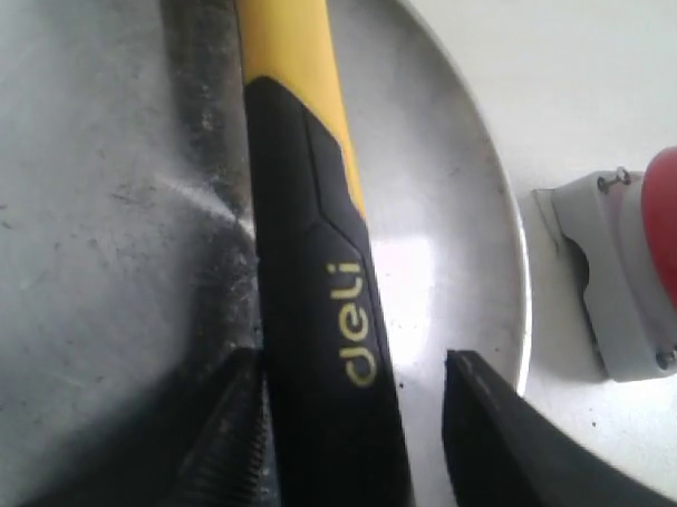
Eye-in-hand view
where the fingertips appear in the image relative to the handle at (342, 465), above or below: above
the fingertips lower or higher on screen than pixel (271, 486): higher
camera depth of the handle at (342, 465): 4.2 inches
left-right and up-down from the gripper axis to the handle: 0.2 inches to the left, 0.2 inches down
